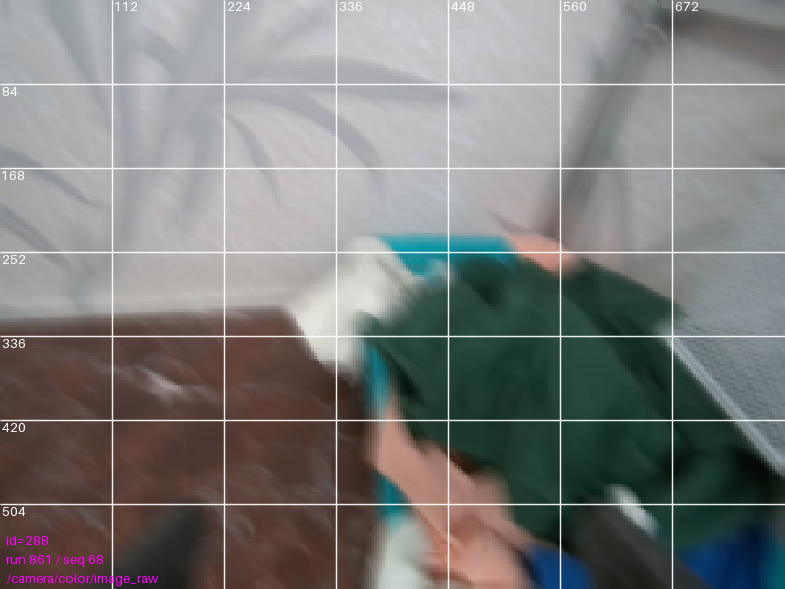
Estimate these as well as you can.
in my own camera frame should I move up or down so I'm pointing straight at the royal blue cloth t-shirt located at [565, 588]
Direction: down.

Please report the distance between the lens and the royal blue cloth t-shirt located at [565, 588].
Its depth is about 8.2 inches.

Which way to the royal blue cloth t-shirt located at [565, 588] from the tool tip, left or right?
Pretty sure it's right.

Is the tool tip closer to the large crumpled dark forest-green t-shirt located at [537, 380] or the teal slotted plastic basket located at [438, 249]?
Go with the large crumpled dark forest-green t-shirt.

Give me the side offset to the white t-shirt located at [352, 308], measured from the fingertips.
Roughly 1.2 inches to the left.

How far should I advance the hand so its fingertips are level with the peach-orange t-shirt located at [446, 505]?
The peach-orange t-shirt located at [446, 505] is 4.1 inches ahead.

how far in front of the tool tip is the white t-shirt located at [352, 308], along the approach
Around 10.4 inches to go.

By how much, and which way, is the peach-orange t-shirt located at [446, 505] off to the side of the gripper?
Looks like 1.6 inches to the right.

